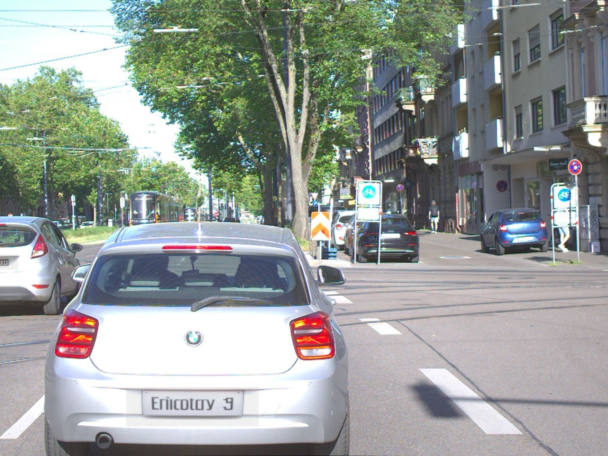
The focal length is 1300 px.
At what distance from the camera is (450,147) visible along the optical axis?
253 ft

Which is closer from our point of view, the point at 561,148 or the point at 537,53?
the point at 561,148

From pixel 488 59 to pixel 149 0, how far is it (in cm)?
2008

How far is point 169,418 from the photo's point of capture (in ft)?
21.7

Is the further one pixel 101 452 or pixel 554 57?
pixel 554 57

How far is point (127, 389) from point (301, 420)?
0.90m

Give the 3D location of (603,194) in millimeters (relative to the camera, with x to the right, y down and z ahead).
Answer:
(9804, -1085, 42863)

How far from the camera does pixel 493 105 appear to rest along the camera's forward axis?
206 ft

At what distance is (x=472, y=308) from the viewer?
19001mm

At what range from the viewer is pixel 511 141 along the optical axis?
2239 inches

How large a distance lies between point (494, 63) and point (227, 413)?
57468mm

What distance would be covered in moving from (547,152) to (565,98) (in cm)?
231

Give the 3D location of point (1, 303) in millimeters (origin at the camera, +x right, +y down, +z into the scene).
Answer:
(-4264, 1061, 18283)

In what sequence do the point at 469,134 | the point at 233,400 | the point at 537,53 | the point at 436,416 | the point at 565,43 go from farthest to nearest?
the point at 469,134 → the point at 537,53 → the point at 565,43 → the point at 436,416 → the point at 233,400

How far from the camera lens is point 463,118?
72257mm

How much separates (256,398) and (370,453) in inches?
70.2

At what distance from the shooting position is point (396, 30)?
51.1 m

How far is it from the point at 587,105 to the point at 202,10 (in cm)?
1323

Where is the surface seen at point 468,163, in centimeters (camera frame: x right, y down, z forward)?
(882, -344, 7012)

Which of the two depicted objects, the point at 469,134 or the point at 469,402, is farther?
the point at 469,134

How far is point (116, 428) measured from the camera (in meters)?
6.56

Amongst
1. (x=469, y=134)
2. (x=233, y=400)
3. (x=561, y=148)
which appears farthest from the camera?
(x=469, y=134)

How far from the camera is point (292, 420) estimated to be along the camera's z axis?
21.9 feet
